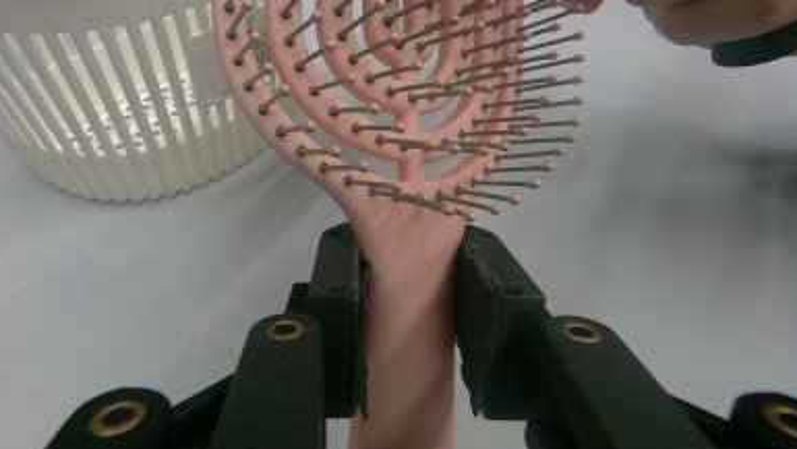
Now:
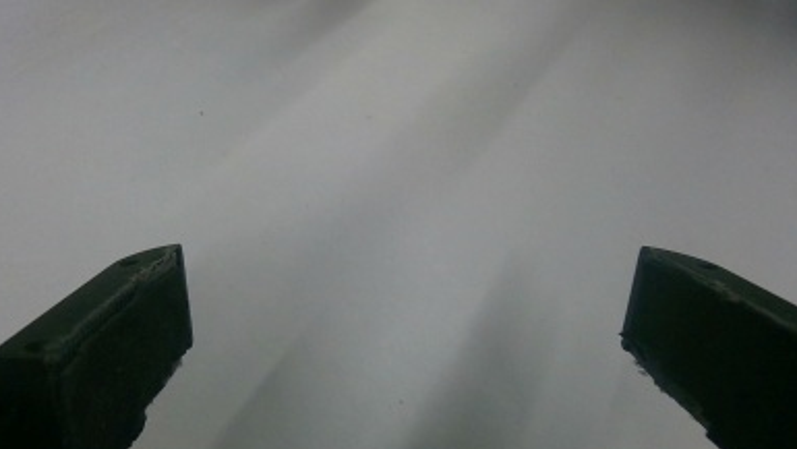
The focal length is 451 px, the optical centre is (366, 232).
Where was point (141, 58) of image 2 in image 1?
[35, 312]
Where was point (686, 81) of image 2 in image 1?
[668, 303]
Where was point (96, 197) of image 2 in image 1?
out of view
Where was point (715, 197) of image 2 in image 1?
out of view
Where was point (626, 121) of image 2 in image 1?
hidden
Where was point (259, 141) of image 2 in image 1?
hidden
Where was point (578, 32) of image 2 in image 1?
[544, 233]
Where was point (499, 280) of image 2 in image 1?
out of view
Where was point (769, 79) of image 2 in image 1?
[765, 293]
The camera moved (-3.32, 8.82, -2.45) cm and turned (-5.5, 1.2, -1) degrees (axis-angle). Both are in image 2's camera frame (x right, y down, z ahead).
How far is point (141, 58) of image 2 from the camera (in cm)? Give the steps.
In image 1: (35, 312)
Lens distortion: small
Without the rotation = (35, 312) rotated by (5.5, -1.2, 1) degrees = (23, 263)
Disparity in y = 263 - 58 = 205 px
Pixels from centre = 263 - 232 = 31 px
Depth = (focal length * move down - pixels from centre * move ahead) / disparity = (451 * 8.82 - 31 * (-2.45)) / 205 = (3977.82 - (-75.95)) / 205 = 4053.77 / 205 = 19.8 cm
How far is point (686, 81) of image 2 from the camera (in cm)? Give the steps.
In image 1: (668, 303)
Lens distortion: small
Without the rotation = (668, 303) rotated by (5.5, -1.2, 1) degrees = (650, 264)
Disparity in y = 264 - 81 = 183 px
Pixels from centre = 264 - 232 = 32 px
Depth = (focal length * move down - pixels from centre * move ahead) / disparity = (451 * 8.82 - 32 * (-2.45)) / 183 = (3977.82 - (-78.4)) / 183 = 4056.22 / 183 = 22.2 cm
